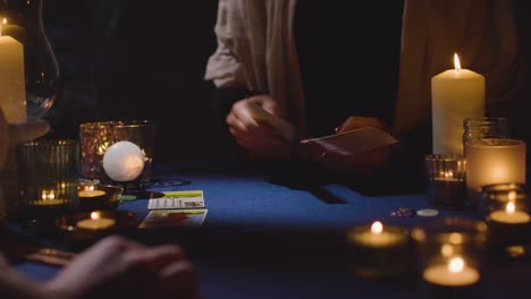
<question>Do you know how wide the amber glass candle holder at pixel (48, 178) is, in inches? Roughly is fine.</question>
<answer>around 3 in</answer>
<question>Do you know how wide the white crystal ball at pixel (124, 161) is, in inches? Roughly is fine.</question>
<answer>around 2 in</answer>
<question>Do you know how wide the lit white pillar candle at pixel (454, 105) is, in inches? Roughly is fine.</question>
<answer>around 3 in</answer>
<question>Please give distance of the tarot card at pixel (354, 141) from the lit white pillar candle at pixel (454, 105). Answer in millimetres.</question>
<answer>around 139 mm</answer>
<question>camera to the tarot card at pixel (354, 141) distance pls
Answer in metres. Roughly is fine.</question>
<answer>around 1.39 m</answer>
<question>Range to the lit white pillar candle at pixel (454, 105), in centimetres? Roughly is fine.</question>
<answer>around 135 cm</answer>
